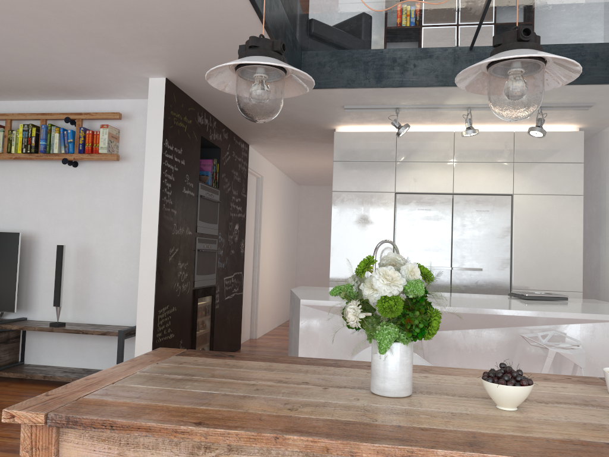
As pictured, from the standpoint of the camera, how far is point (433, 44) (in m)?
4.04

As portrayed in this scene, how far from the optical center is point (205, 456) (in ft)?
4.32

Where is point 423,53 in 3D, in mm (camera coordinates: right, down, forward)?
(923, -1358, 4102)

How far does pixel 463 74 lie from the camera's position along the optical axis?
1.69 metres

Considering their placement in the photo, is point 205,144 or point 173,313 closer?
point 173,313

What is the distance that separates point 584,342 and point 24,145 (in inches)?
184

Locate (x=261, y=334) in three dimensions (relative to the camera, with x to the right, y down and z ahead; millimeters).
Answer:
(-611, 1504, 7474)

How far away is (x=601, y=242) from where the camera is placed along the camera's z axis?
5.20 meters

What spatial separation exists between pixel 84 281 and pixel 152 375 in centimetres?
327

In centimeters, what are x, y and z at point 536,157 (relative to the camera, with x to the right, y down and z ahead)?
(224, -68, 509)

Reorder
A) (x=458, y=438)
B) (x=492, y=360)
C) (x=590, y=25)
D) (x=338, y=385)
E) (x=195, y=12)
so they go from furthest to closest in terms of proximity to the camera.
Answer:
1. (x=590, y=25)
2. (x=492, y=360)
3. (x=195, y=12)
4. (x=338, y=385)
5. (x=458, y=438)

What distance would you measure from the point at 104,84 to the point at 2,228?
1.74m

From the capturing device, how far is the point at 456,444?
122 cm

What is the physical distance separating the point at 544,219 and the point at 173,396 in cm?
446

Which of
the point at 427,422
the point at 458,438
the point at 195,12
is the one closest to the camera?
the point at 458,438

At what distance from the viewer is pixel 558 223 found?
16.5ft

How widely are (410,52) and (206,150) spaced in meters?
2.37

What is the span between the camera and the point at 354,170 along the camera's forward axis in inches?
211

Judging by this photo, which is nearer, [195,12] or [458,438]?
[458,438]

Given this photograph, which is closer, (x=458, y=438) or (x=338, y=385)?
(x=458, y=438)

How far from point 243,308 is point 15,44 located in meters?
4.17

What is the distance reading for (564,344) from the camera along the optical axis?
3031 mm

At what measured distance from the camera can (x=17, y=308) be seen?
4809 millimetres
